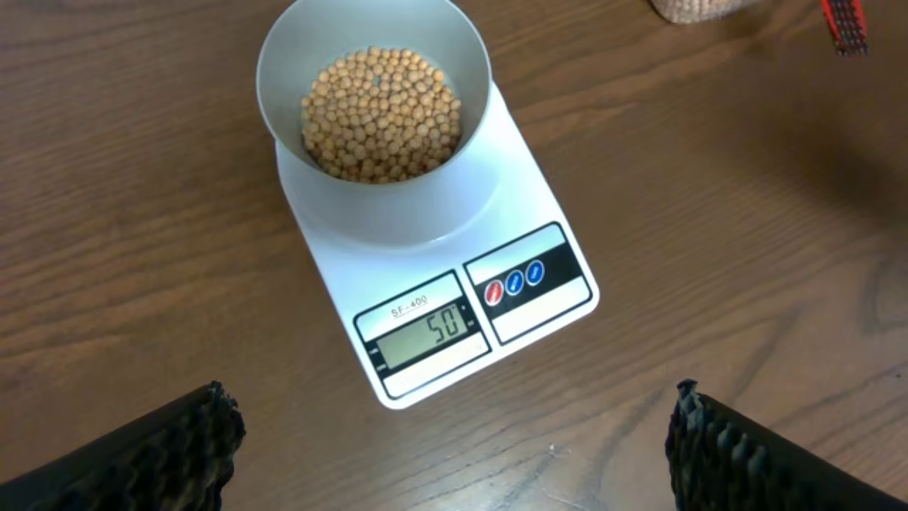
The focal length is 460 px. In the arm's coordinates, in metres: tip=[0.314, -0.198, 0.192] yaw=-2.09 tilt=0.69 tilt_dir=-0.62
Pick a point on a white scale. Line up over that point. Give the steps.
White scale: pixel (449, 300)
Going straight down, the gripper lands at: (427, 383)
Error right in the image ~ 0.012 m
Error up in the image ~ 0.049 m
Image right, in the arm's axes = (cos(yaw), sin(yaw)) = (cos(-2.09), sin(-2.09)) = (-0.496, -0.868)
Image up, in the arm's axes = (-sin(yaw), cos(yaw)) = (0.868, -0.496)
Move = error right * image right + error up * image up = 0.012 * (-0.496, -0.868) + 0.049 * (0.868, -0.496) = (0.037, -0.035) m
Goal = tip + move = (0.314, -0.198) + (0.037, -0.035) = (0.351, -0.233) m
Length of the move = sqrt(0.037**2 + (-0.035)**2) = 0.051 m
Lined up already (within 0.02 m)? 0.051 >= 0.02, so no
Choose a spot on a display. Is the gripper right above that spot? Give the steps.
Display: pixel (436, 328)
Going straight down, the gripper lands at: (427, 383)
Error right in the image ~ 0.004 m
Error up in the image ~ 0.032 m
Image right, in the arm's axes = (cos(yaw), sin(yaw)) = (cos(-2.09), sin(-2.09)) = (-0.496, -0.868)
Image up, in the arm's axes = (-sin(yaw), cos(yaw)) = (0.868, -0.496)
Move = error right * image right + error up * image up = 0.004 * (-0.496, -0.868) + 0.032 * (0.868, -0.496) = (0.026, -0.019) m
Goal = tip + move = (0.314, -0.198) + (0.026, -0.019) = (0.340, -0.217) m
Length of the move = sqrt(0.026**2 + (-0.019)**2) = 0.032 m
Lined up (within 0.02 m)? 0.032 >= 0.02, so no
